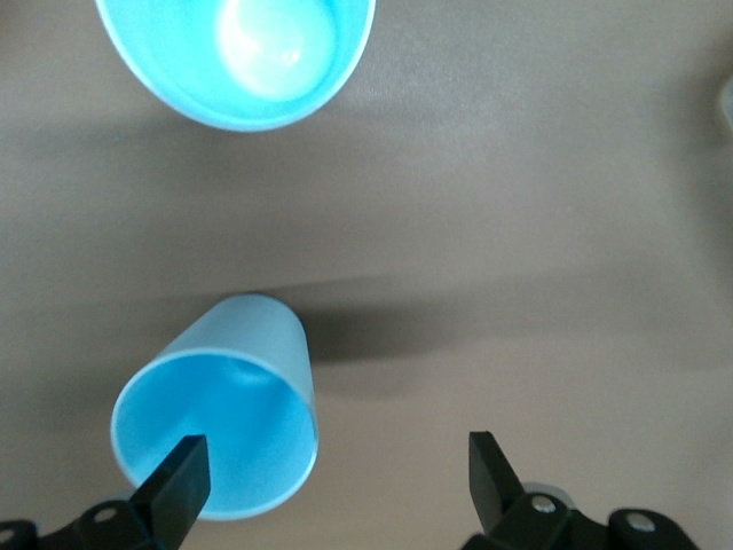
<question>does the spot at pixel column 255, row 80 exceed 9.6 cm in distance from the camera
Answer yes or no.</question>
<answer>Yes</answer>
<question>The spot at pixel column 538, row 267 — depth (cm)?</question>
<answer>23.8 cm</answer>
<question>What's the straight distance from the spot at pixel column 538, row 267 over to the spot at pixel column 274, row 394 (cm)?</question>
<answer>15.6 cm</answer>
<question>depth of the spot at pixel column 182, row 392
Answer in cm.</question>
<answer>20.4 cm</answer>
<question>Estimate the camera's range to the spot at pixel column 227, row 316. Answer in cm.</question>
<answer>19.7 cm</answer>
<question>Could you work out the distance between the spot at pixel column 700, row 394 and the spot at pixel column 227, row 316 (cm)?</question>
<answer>28.6 cm</answer>
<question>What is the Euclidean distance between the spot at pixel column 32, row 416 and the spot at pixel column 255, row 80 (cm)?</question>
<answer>22.1 cm</answer>
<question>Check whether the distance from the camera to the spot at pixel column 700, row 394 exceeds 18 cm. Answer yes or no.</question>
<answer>Yes</answer>
